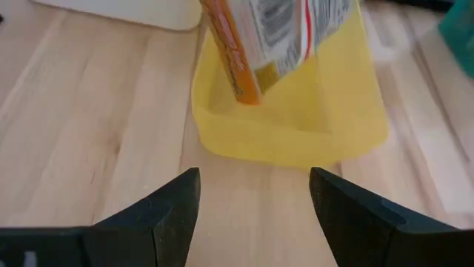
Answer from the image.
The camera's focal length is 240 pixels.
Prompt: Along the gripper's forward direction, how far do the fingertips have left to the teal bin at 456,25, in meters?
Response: 0.250

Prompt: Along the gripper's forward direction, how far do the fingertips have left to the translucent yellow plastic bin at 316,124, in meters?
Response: 0.118

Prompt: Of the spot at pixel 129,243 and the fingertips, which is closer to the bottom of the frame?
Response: the spot at pixel 129,243

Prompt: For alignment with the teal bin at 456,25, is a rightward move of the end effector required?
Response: yes

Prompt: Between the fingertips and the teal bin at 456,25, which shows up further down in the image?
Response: the fingertips

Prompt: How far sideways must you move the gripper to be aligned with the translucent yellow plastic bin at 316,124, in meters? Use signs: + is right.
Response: +0.065

